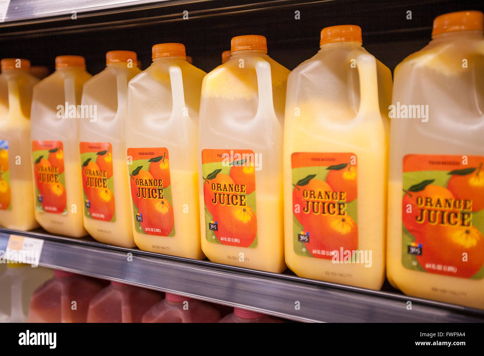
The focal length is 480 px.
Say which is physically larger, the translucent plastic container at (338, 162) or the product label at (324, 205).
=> The translucent plastic container.
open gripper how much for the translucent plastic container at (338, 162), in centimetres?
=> 10 centimeters.
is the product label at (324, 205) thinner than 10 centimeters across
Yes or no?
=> Yes.
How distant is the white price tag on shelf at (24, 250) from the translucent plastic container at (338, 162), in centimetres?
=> 41 centimeters.
